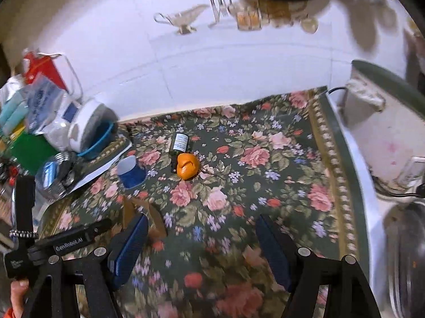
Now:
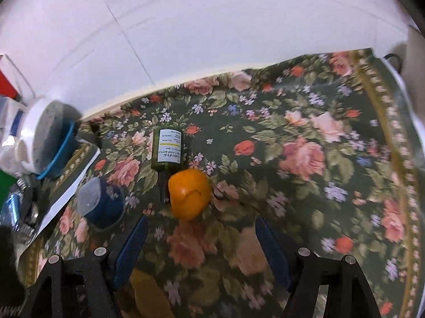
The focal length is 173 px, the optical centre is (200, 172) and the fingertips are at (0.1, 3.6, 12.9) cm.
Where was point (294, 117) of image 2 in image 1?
[258, 134]
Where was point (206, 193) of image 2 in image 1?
[196, 165]
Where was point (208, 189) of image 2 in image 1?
[198, 166]
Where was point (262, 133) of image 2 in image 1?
[235, 142]
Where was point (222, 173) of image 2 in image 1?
[207, 161]
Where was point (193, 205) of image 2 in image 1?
[188, 170]
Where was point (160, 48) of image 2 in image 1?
[183, 84]
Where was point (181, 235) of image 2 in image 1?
[179, 189]
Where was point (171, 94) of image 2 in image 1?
[185, 115]
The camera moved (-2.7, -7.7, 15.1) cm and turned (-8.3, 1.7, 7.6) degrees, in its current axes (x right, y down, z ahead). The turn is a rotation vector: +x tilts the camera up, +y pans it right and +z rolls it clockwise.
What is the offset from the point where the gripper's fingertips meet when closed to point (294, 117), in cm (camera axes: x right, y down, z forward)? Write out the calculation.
Same point in image 1: (258, 134)
Lens distortion: too large to triangulate
Depth ≈ 20.7 cm
Right of the camera ≈ 13.2 cm
Down from the camera ≈ -7.7 cm
From the fingertips = (right, down, depth) - fingertips = (13.2, -7.7, 20.7) - (0.1, 3.6, 12.9) = (13.1, -11.3, 7.8) cm
Would the fingertips close on that exact spot? no
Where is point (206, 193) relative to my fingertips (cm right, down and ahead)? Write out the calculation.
Same point in image 1: (196, 165)
Lens distortion: small
Without the rotation = (196, 165) rotated by (8.3, -1.7, -7.6) degrees = (188, 141)
Parallax in y = 141 - 193 = -52 px
Pixels from centre = 141 - 172 = -31 px
Depth = (focal length * move down - pixels from centre * move ahead) / parallax = (173 * (-7.7) - (-31) * 15.1) / (-52) = (-1332.1 - (-468.1)) / (-52) = -864 / (-52) = 16.6 cm
Right of the camera = (x - centre x) * depth / focal length = (206 - 200) * 16.6 / 173 = 0.6 cm
Down from the camera = (y - centre y) * depth / focal length = (193 - 172) * 16.6 / 173 = 2.0 cm
From the fingertips = (right, down, depth) - fingertips = (0.6, 2.0, 16.6) - (0.1, 3.6, 12.9) = (0.5, -1.6, 3.7) cm
Would the fingertips close on that exact spot? no
